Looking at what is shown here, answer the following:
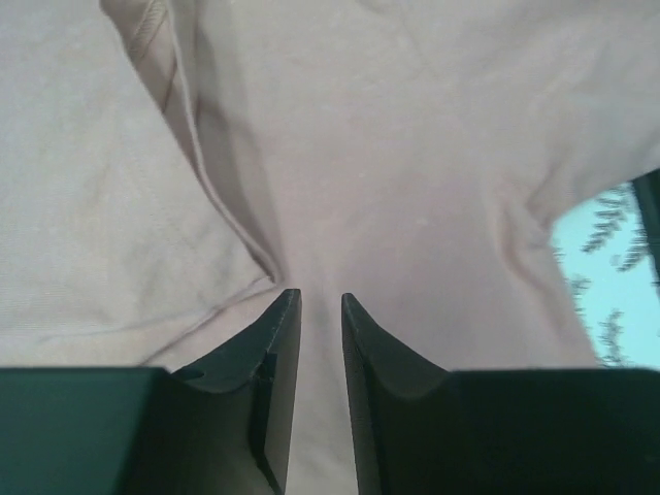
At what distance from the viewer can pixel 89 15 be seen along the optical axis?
18.2 centimetres

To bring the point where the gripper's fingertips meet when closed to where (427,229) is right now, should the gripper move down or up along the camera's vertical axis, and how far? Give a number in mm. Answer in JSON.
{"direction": "up", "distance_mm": 28}

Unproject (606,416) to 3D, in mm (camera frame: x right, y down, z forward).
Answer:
(22, 13, 31)

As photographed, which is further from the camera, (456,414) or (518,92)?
(518,92)

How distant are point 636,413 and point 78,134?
0.22m

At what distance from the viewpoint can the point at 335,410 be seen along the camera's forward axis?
0.20m

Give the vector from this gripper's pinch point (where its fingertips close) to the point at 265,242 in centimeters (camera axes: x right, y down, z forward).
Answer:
(-2.5, -2.2, 4.0)

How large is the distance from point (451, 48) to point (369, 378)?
0.547 ft

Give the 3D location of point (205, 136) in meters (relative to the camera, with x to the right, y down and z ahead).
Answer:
(-0.054, -0.053, 0.186)

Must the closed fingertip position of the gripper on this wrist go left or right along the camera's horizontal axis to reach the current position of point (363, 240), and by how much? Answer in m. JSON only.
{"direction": "right", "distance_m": 0.021}

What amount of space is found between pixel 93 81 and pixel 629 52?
9.60 inches

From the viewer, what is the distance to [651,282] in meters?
0.19

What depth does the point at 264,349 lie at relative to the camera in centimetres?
8.9

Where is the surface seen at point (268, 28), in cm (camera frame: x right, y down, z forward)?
(-2.4, -10.1, 18.2)

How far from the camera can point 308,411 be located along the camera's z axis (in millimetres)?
196

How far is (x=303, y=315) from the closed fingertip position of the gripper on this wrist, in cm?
4.5

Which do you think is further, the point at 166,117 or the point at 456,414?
the point at 166,117

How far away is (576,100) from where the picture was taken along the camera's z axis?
18.4cm

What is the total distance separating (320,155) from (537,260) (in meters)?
0.11

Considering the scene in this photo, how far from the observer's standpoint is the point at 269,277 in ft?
0.62

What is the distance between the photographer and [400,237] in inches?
7.45

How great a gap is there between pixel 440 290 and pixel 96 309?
0.539 ft

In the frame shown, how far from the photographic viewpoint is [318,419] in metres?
0.20

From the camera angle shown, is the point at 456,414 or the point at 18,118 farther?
the point at 18,118

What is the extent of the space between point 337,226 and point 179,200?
75 mm
